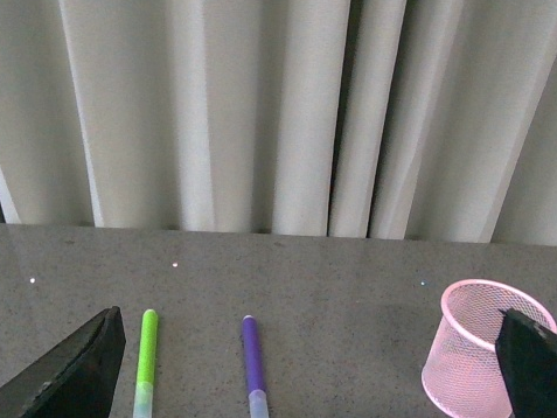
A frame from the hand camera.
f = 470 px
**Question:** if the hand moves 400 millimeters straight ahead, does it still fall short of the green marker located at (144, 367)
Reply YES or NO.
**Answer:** NO

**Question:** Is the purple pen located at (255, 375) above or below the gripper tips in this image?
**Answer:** below

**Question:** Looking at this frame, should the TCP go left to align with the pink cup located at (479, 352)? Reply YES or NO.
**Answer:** NO

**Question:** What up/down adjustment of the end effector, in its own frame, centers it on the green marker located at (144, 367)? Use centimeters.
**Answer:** 25.5 centimeters down

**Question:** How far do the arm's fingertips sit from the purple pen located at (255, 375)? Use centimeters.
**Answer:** 34.7 centimeters

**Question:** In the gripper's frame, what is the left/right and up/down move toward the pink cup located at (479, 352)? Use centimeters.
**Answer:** 16.1 centimeters right, then 19.5 centimeters down

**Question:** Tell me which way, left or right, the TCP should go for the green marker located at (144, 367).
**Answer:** left

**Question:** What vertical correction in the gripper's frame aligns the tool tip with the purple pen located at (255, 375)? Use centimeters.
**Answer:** 26.2 centimeters down

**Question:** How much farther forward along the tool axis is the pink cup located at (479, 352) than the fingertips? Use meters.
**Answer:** 0.189 meters

